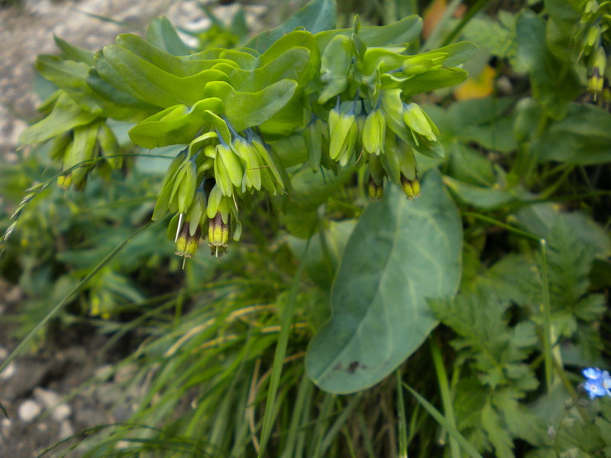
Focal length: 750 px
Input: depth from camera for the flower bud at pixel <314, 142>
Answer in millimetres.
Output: It's roughly 194 mm from the lens.
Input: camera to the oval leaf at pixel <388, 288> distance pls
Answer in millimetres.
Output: 235 mm or so.
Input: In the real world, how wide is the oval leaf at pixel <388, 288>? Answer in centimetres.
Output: I'd estimate 3.4 cm.
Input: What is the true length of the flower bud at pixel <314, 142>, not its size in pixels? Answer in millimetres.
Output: It's 14 mm long.
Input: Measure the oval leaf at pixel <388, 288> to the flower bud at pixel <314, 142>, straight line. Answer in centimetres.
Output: It comes to 6.3 cm.
